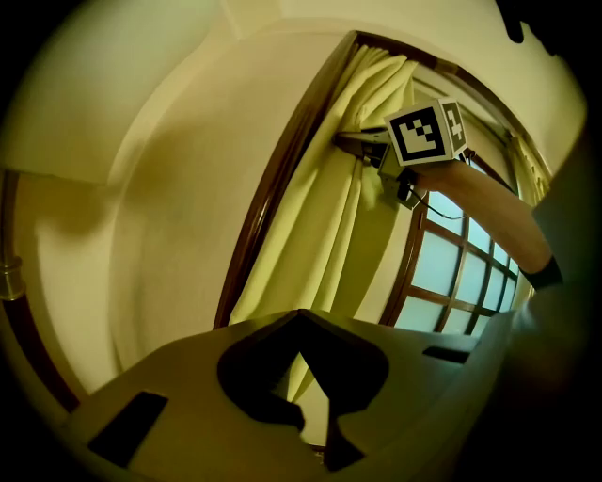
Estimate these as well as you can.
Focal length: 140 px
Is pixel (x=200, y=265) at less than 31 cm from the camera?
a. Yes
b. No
a
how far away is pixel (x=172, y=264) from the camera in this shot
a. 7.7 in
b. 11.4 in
a
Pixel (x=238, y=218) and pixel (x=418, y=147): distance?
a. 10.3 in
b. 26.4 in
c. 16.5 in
a
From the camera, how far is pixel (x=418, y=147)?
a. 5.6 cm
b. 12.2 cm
b
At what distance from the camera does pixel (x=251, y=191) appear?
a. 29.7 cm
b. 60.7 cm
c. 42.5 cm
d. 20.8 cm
d
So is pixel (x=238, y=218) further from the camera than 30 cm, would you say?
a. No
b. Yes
a
